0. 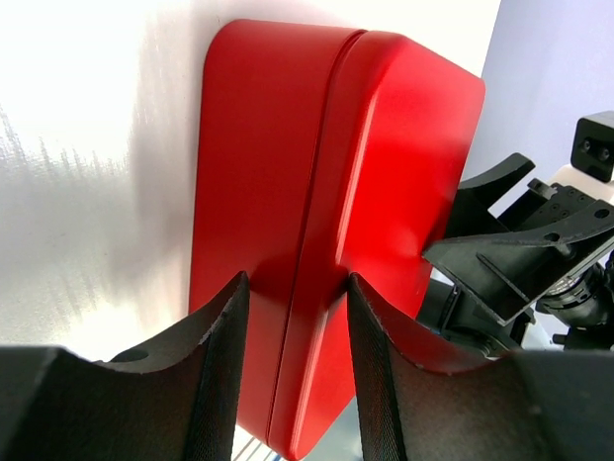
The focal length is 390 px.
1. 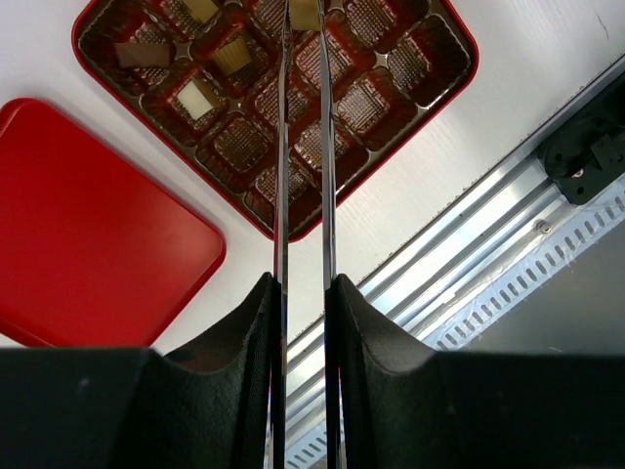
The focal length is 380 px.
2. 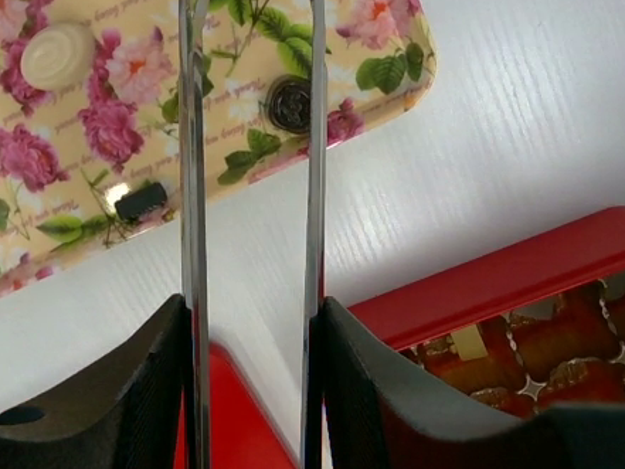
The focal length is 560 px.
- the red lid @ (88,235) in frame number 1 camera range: 31 cm.
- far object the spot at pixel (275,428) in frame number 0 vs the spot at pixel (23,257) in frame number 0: The spot at pixel (275,428) in frame number 0.
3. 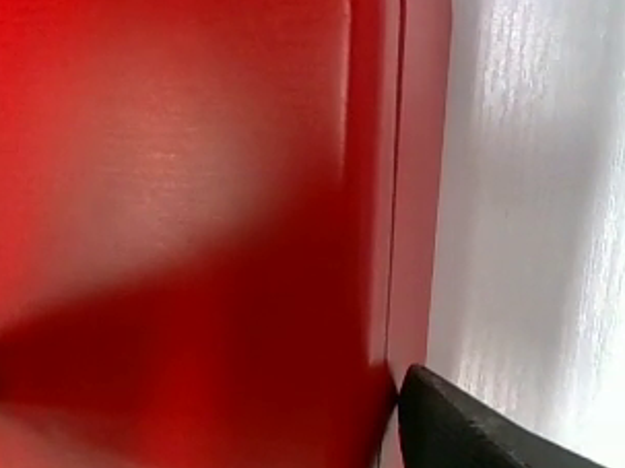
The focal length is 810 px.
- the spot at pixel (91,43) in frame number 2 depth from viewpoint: 26 cm.
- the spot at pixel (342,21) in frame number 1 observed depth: 24 cm.
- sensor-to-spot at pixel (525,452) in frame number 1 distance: 3 cm.
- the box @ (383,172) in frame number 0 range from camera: 14 cm.
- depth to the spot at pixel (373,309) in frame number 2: 29 cm.
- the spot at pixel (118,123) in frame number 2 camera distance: 27 cm.
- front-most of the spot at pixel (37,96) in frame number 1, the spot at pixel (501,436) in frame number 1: The spot at pixel (501,436) in frame number 1.
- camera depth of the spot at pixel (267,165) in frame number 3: 12 cm.
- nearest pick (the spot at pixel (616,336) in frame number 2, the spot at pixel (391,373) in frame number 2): The spot at pixel (391,373) in frame number 2.
